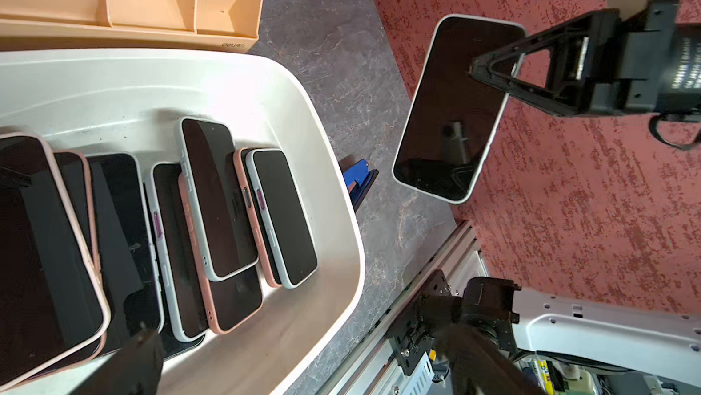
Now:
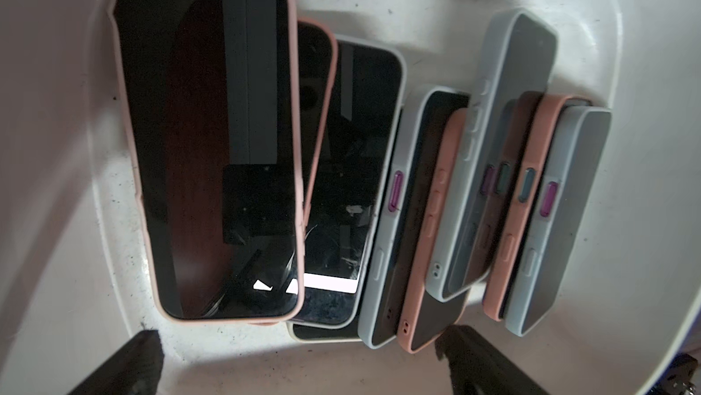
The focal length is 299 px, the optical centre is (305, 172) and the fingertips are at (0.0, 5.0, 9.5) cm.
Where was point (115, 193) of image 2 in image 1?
out of view
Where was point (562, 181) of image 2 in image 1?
[260, 188]
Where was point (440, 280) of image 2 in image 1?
[210, 265]
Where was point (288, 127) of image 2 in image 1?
[61, 207]
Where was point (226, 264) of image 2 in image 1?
[35, 315]
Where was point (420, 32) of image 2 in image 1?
[149, 142]
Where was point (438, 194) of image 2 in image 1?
[189, 217]
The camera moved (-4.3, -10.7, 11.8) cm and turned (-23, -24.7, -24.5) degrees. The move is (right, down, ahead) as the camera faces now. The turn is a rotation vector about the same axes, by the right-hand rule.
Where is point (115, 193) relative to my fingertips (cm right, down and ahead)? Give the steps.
Match in image 1: out of view, so can't triangulate
Depth ≈ 14.9 cm
Right of the camera = (x − centre x) × depth / focal length = (115 − 305) × 14.9 / 299 = -9.5 cm
Down from the camera = (y − centre y) × depth / focal length = (193 − 172) × 14.9 / 299 = 1.0 cm
Offset = (right, down, depth) − fingertips = (-9.5, 1.0, 14.9) − (0.0, 5.0, 9.5) = (-9.5, -4.0, 5.4) cm
Between the fingers? no
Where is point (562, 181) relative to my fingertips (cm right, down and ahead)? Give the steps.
Match in image 1: (260, 188)
Lens distortion: small
With the camera's turn undone = (260, 188) rotated by (23, 24.7, 24.5) degrees = (416, 71)
Disparity in x = 416 − 562 = -146 px
Pixels from centre = 416 − 305 = 111 px
Depth = (focal length × move right − pixels from centre × move ahead) / disparity = (299 × (-4.3) − 111 × 11.8) / (-146) = (-1285.7 − 1309.8) / (-146) = -2595.5 / (-146) = 17.8 cm
Right of the camera = (x − centre x) × depth / focal length = (562 − 305) × 17.8 / 299 = 15.3 cm
Down from the camera = (y − centre y) × depth / focal length = (181 − 172) × 17.8 / 299 = 0.5 cm
Offset = (right, down, depth) − fingertips = (15.3, 0.5, 17.8) − (0.0, 5.0, 9.5) = (15.3, -4.5, 8.3) cm
Between the fingers? no
